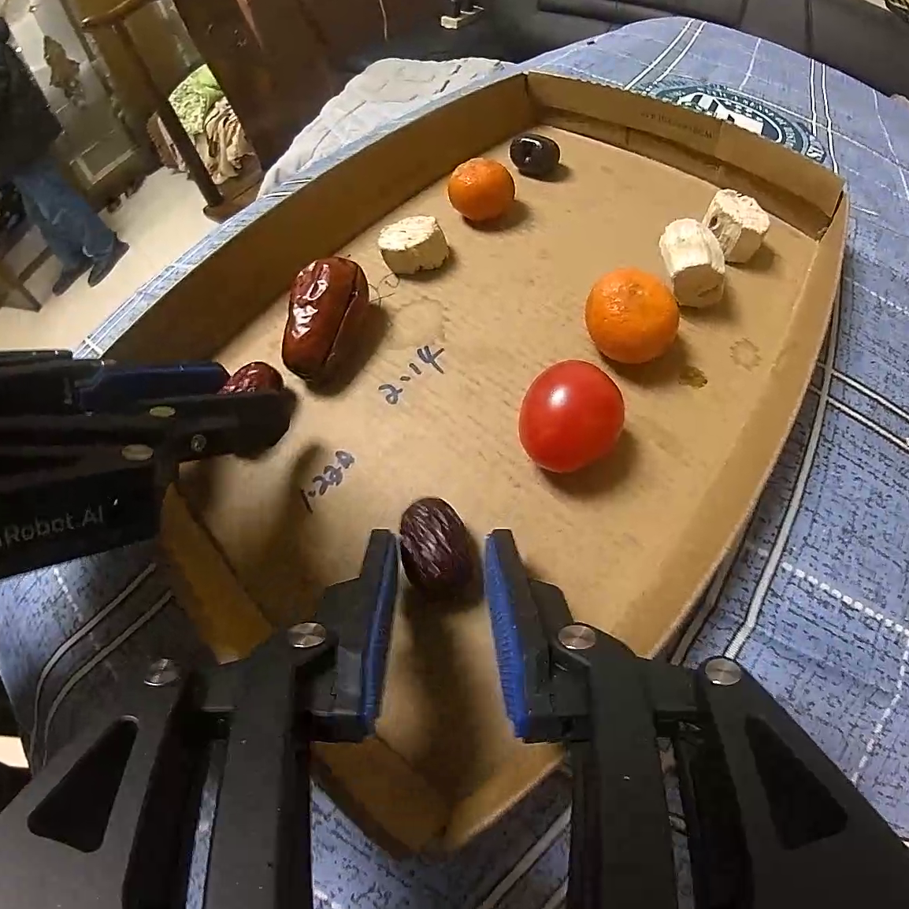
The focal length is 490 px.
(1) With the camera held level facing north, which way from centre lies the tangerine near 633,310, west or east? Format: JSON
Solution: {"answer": "east"}
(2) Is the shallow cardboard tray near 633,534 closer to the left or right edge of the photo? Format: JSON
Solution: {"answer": "right"}
